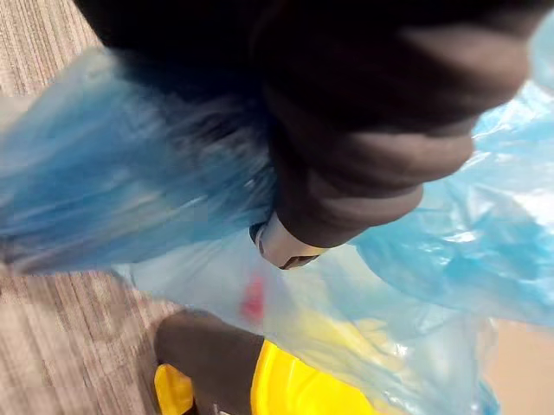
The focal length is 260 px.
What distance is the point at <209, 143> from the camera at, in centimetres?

Approx. 8.4 centimetres

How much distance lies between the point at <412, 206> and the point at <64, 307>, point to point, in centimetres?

Approx. 60.5 centimetres

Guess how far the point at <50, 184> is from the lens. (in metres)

Approx. 0.079 metres

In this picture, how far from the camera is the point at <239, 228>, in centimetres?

Approx. 10.5 centimetres

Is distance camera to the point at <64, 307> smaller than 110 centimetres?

Yes

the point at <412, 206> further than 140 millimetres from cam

No

